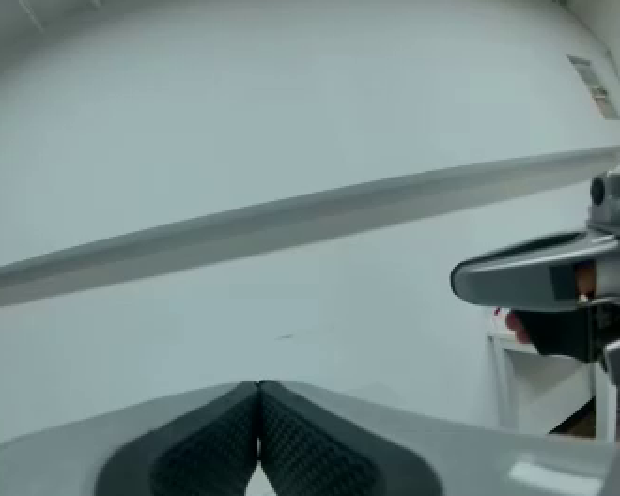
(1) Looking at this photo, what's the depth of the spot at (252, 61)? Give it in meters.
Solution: 1.141 meters
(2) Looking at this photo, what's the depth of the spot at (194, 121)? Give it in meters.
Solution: 1.045 meters
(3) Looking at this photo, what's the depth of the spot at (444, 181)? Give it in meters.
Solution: 1.310 meters
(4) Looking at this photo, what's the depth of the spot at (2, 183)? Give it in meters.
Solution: 0.859 meters
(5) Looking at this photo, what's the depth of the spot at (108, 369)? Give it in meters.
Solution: 0.947 meters
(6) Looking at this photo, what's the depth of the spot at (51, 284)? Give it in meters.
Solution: 0.971 meters
